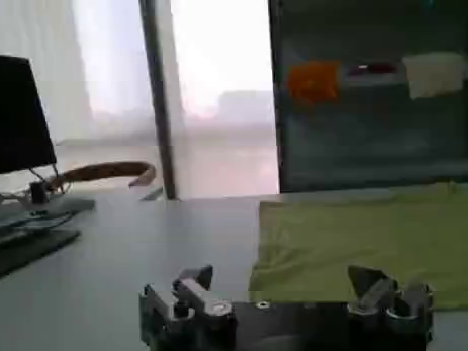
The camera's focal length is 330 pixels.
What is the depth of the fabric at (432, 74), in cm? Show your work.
True size ≈ 20.5 cm
Edge pixels: (408, 78), (464, 69)
Size in the image = sqrt((464 - 408)^2 + (78 - 69)^2) = 57 px
Distance from the camera = focal length * true size / size in the image = 330 * 20.5 / 57 = 118.7 cm
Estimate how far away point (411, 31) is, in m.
1.55
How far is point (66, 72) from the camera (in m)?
1.94
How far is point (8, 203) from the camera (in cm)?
82.4
